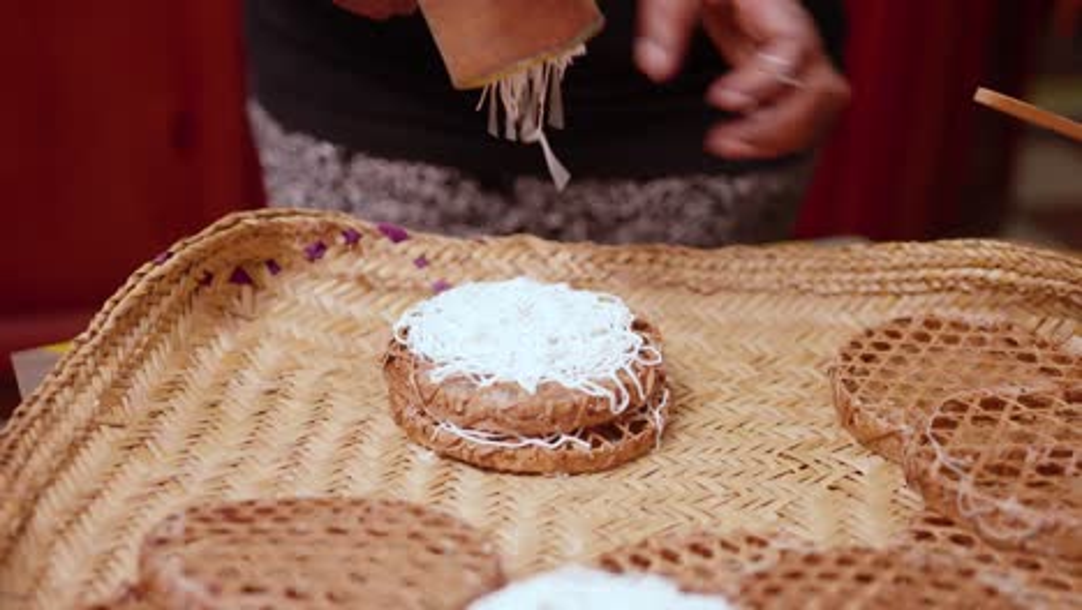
Query: What distance separates the patterned skirt seen at (528,195) from the camera? Use a full sentence.
Result: The patterned skirt seen at (528,195) has a depth from the camera of 4.5 feet.
